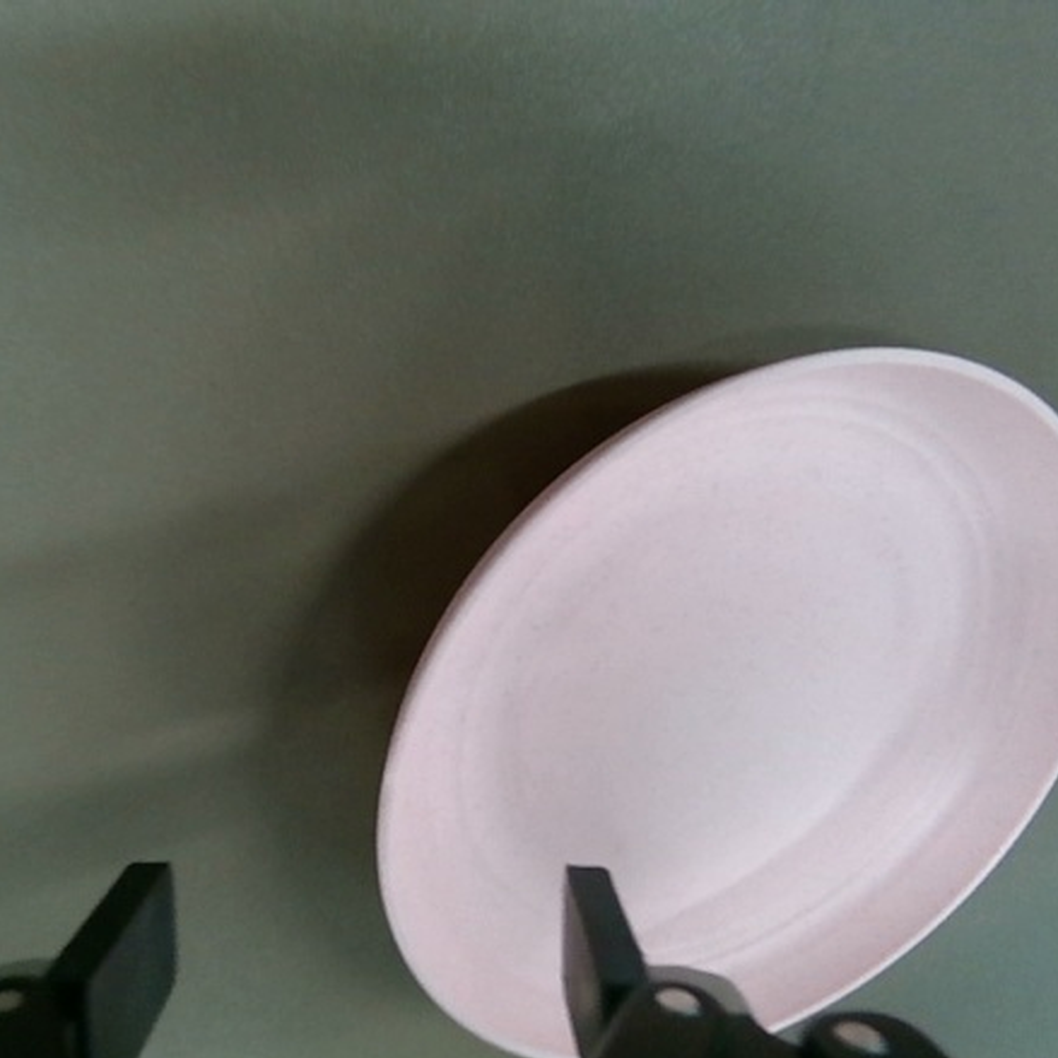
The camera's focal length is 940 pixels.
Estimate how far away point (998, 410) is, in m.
0.210
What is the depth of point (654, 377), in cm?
20.5
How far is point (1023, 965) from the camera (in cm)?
34.1
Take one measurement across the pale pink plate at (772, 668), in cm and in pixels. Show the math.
True size ≈ 19.3 cm
Opposite edges: (442, 1006), (1044, 405)
Apparent size = √((1044 − 442)² + (1006 − 405)²) = 851 px
